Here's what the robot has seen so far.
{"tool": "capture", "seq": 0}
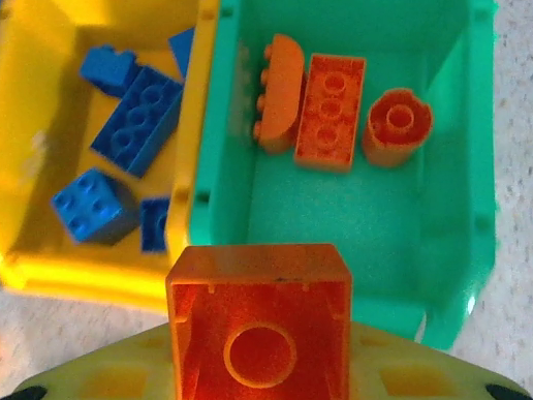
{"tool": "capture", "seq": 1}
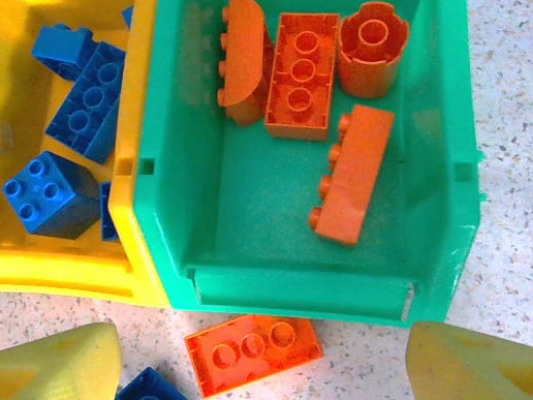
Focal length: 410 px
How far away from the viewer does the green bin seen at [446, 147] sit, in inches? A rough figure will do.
5
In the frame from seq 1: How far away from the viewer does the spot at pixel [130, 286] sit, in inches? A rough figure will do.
7
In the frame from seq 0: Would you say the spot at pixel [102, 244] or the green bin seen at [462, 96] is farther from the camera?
spot at pixel [102, 244]
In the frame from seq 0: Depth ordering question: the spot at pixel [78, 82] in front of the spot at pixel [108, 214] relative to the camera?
no
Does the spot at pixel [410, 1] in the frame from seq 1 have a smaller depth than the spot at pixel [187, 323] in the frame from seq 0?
no
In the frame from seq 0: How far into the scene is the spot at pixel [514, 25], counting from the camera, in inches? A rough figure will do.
10
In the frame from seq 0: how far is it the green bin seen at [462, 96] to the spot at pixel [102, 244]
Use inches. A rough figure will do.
8
